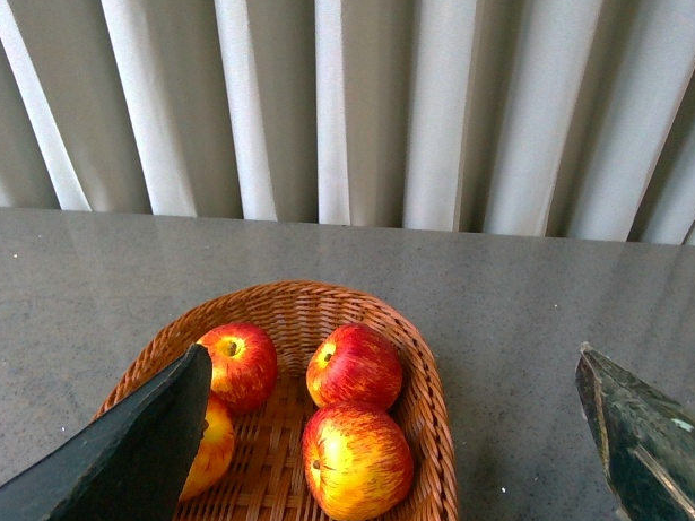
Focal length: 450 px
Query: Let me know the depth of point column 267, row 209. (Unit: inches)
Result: 27.2
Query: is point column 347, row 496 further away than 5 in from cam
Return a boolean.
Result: true
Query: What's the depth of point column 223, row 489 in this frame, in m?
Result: 0.312
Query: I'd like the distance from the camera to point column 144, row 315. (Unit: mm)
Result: 509
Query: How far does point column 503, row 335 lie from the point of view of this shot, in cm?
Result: 48.6
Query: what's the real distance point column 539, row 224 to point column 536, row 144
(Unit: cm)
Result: 12.9
